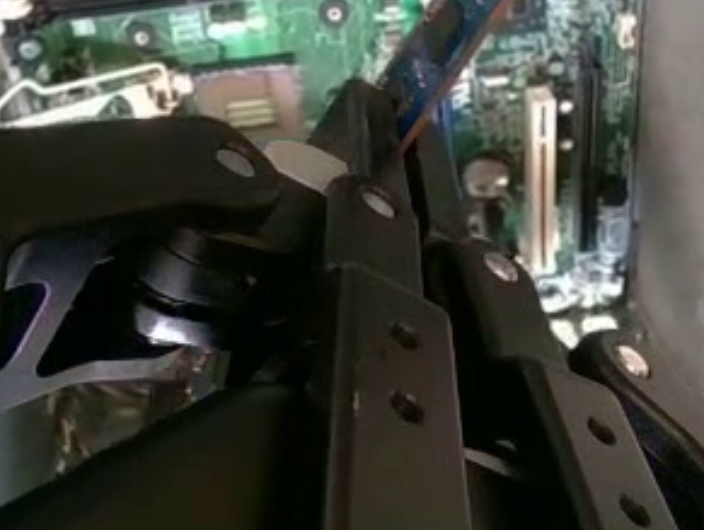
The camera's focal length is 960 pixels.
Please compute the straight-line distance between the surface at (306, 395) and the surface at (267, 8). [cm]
29.4 cm
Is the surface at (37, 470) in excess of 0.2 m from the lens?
yes
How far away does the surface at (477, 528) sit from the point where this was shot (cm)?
8.5 cm
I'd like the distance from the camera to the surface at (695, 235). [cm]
35.7 cm
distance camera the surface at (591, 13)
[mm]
367 mm
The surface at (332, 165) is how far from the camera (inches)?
5.2 in
